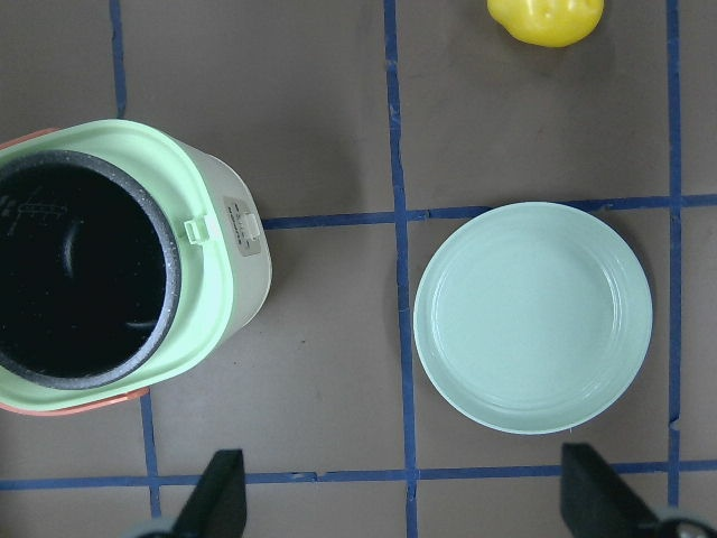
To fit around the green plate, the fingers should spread 0.205 m.
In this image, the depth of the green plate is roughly 0.463 m.
